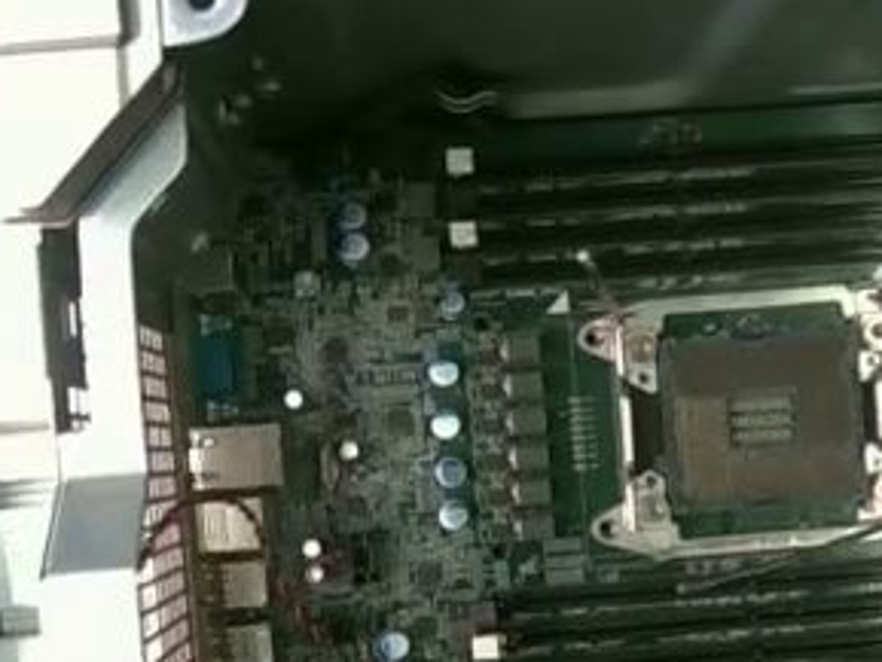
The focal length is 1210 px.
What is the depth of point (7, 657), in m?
0.37
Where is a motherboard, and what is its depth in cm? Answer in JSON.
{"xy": [712, 504], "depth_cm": 35.1}
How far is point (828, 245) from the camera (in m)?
0.35
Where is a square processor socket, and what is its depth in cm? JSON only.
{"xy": [758, 413], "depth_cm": 35.2}
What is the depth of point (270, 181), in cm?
34.9
